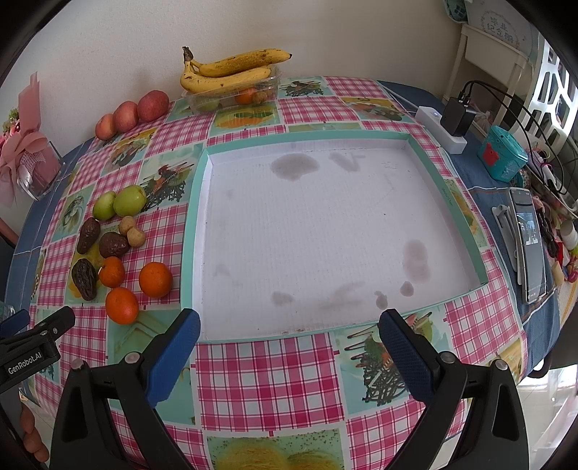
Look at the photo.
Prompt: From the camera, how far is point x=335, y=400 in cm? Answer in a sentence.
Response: Point x=335, y=400 appears at a camera distance of 14.6 cm.

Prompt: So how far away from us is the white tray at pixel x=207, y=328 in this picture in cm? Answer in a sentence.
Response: Looking through the camera, the white tray at pixel x=207, y=328 is about 17.9 cm away.

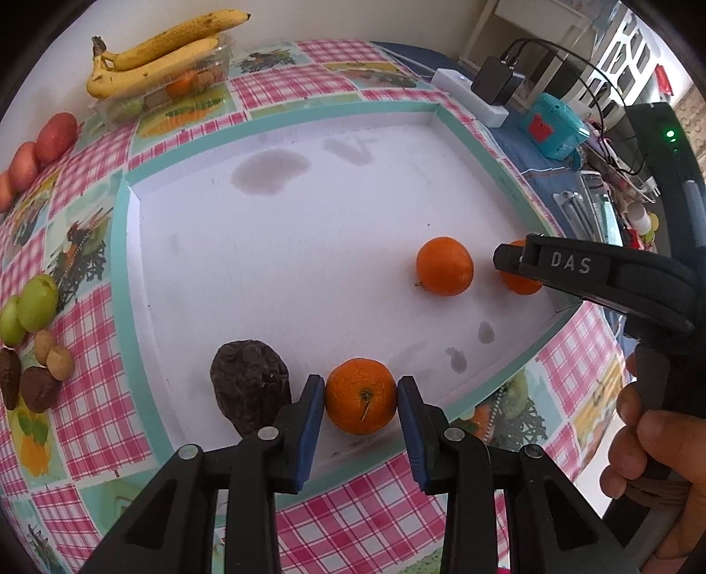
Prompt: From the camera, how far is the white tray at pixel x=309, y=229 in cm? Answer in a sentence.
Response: The white tray at pixel x=309, y=229 appears at a camera distance of 16.2 cm.

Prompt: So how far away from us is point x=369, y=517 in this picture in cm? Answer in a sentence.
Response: Looking through the camera, point x=369, y=517 is about 11.9 cm away.

